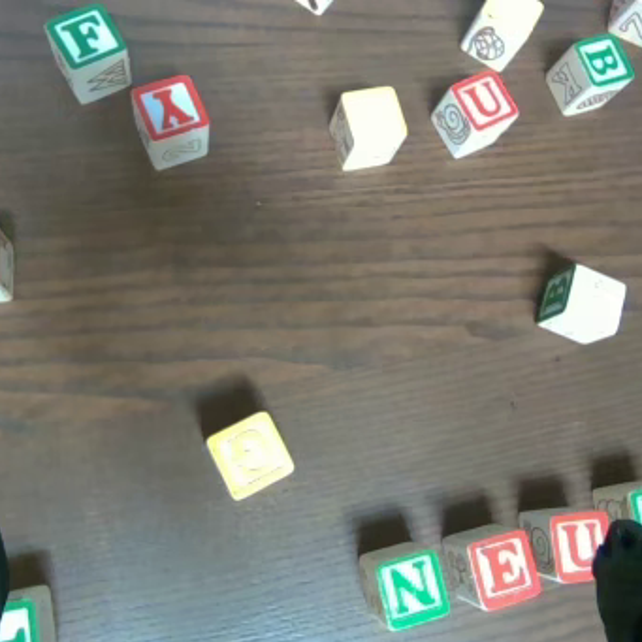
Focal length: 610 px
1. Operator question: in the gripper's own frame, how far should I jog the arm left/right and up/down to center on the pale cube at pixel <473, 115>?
Shift 9.5 cm right and 3.6 cm up.
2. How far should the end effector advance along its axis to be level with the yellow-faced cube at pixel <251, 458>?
Roughly 14.8 cm.
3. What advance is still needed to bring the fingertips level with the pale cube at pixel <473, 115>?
Estimated 27.4 cm.
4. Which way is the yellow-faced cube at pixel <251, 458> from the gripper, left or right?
Left, I think.
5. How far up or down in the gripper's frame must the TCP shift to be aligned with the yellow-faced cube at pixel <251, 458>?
It's 9.3 cm down in the gripper's frame.
